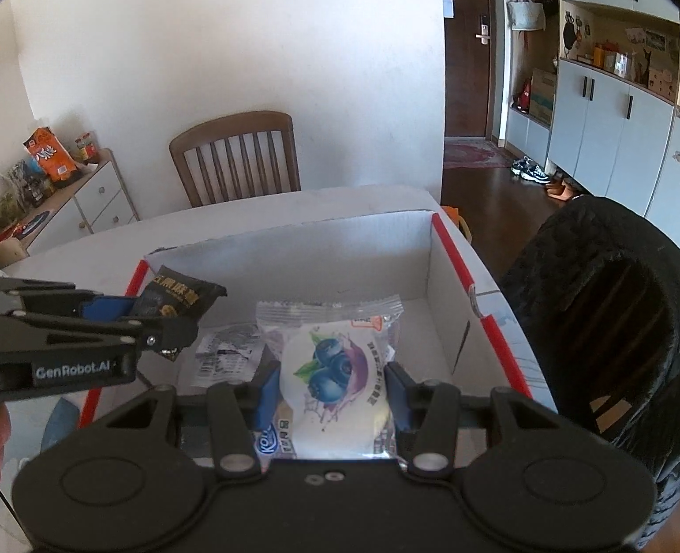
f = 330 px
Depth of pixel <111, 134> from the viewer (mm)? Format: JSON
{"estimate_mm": 958}
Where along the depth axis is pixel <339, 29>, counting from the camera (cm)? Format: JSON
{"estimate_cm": 85.3}
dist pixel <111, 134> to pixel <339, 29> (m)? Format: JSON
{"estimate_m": 0.925}
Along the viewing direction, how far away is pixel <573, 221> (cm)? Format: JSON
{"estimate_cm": 47.9}
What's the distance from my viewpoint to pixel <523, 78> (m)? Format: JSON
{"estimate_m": 2.079}
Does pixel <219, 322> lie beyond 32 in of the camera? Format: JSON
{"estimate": false}
